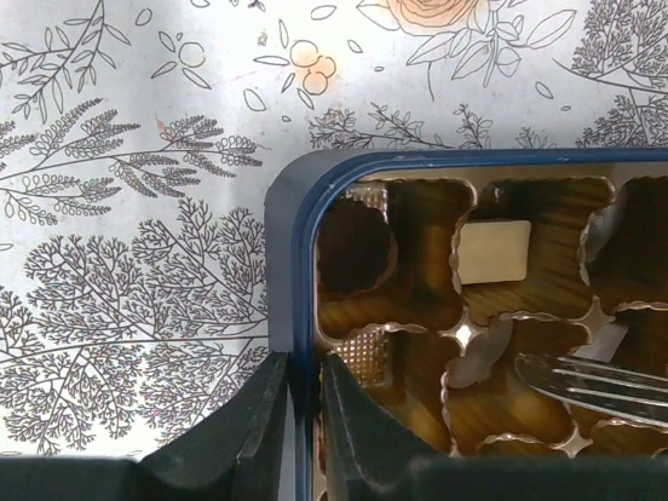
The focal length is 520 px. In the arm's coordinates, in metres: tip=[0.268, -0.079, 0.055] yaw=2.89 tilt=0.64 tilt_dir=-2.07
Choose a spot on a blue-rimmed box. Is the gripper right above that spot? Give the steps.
Blue-rimmed box: pixel (318, 176)
Spot straight below the gripper: (304, 361)
Offset right in the image ≈ 0.000 m
Offset up in the image ≈ 0.052 m
Image right, in the arm's axes = (cos(yaw), sin(yaw)) = (cos(2.89), sin(2.89)) = (-0.969, 0.249)
Image up, in the arm's axes = (-sin(yaw), cos(yaw)) = (-0.249, -0.969)
Move = offset right · image right + offset up · image up = 0.000 · (-0.969, 0.249) + 0.052 · (-0.249, -0.969) = (-0.013, -0.050) m
New position = tip + move = (0.268, -0.079) + (-0.013, -0.050) = (0.255, -0.129) m
Distance to move = √((-0.013)² + (-0.050)²) = 0.052 m
Lined up (within 0.02 m)? 0.052 ≥ 0.02, so no
